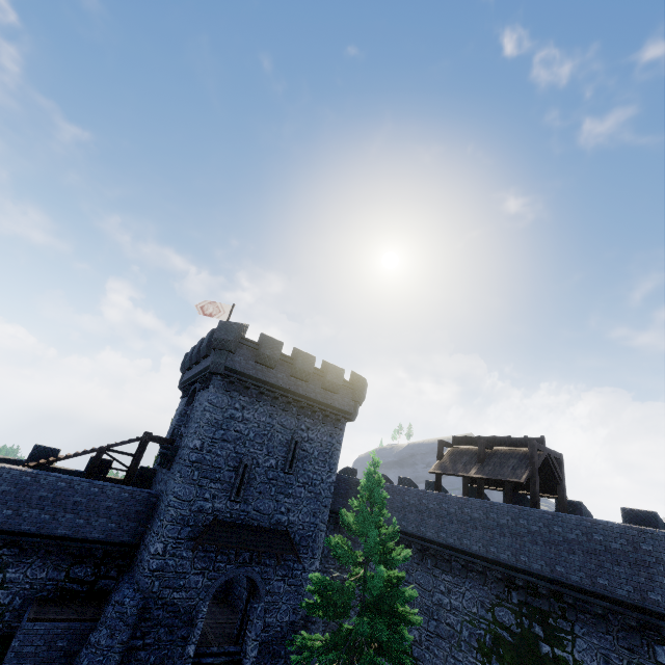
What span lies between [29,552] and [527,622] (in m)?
23.5

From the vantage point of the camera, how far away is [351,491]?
25.5 metres

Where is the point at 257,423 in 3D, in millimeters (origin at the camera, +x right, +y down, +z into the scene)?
(-4623, 5580, 20406)

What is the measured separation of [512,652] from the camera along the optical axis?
14555mm

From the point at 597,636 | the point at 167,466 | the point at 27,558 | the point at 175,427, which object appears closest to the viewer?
the point at 597,636

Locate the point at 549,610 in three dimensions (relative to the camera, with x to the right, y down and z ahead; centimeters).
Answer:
(912, 1170, 1399)

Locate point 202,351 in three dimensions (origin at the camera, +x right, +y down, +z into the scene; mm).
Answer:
(-8769, 1293, 22359)

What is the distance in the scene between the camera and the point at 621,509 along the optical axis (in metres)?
16.3

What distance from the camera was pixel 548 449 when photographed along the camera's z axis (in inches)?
719

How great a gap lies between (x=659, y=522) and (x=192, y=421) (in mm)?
24089

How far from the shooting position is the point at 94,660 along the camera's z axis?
44.6 feet

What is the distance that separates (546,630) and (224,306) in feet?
87.2

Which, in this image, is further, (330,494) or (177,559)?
(330,494)

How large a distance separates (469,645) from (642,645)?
7.34 meters

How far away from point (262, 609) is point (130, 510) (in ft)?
29.5

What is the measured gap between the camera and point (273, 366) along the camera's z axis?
2108cm

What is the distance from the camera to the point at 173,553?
16484 mm

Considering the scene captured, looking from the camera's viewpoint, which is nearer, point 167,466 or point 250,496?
point 250,496

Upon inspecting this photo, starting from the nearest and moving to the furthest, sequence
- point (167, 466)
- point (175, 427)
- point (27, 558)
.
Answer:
point (27, 558) → point (167, 466) → point (175, 427)

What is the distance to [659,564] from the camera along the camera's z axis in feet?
38.7

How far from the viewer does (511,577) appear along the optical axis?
15695mm

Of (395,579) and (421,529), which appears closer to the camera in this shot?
(395,579)

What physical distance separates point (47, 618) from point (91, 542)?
3.19m
